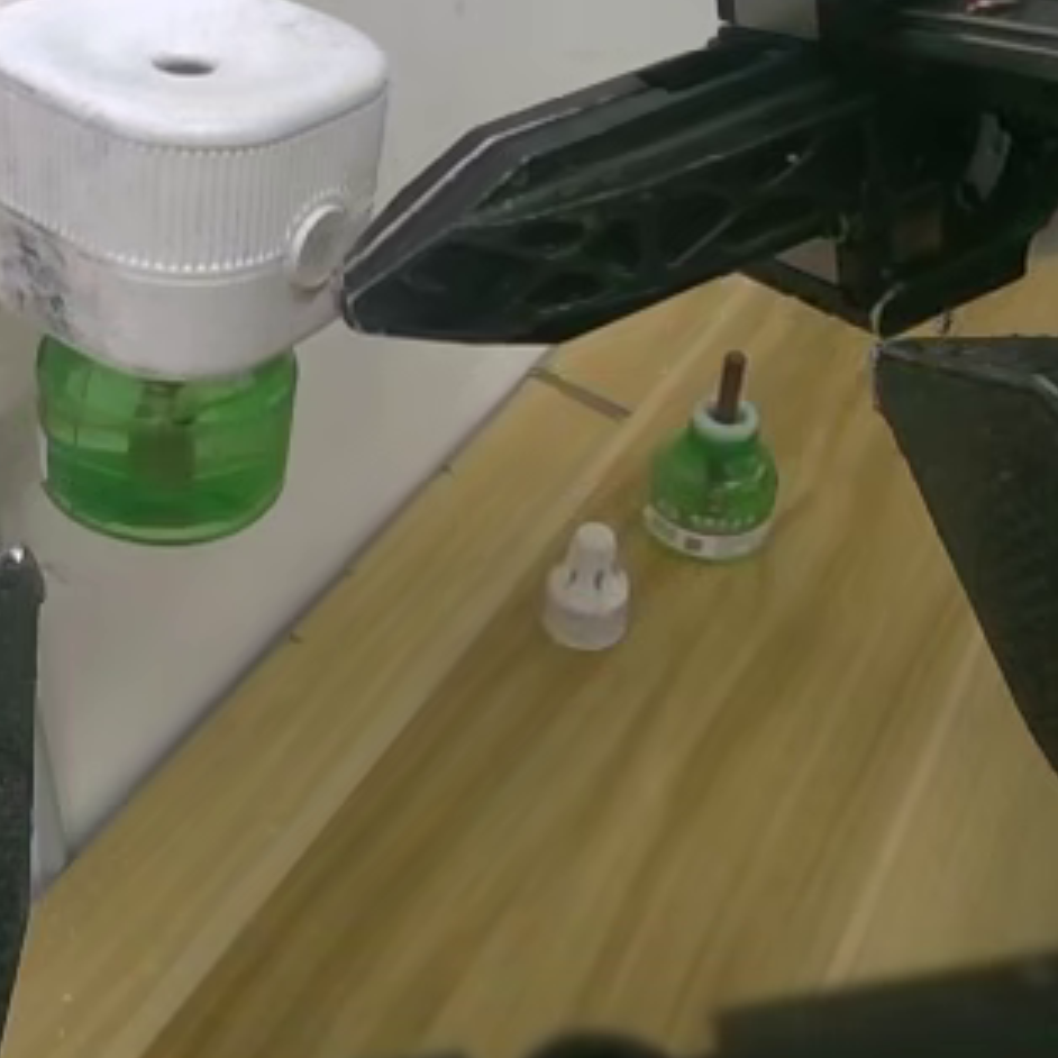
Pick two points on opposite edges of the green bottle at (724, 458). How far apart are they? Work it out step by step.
Real size: about 4.3 cm
Edge pixels: (658, 458), (773, 458)
Size in pixels = 773 - 658 = 115 px
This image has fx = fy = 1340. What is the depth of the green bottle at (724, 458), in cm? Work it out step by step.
Depth = focal length * real size / size in pixels = 1340 * 4.3 / 115 = 50.1 cm
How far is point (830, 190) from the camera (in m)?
0.176
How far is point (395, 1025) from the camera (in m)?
0.364
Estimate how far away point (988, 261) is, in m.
0.187
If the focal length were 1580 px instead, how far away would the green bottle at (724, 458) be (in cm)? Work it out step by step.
Depth = focal length * real size / size in pixels = 1580 * 4.3 / 115 = 59.1 cm
